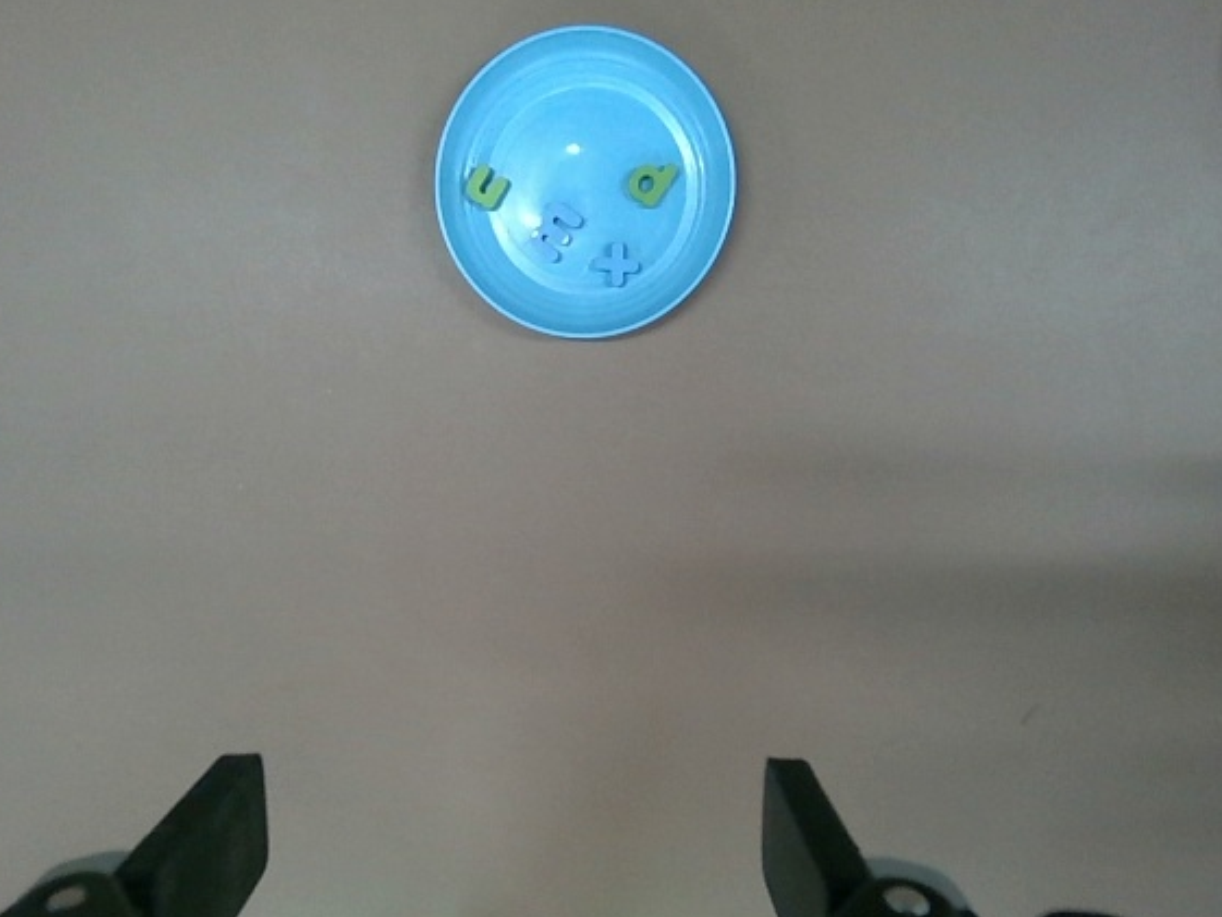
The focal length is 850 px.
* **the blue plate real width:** 198mm
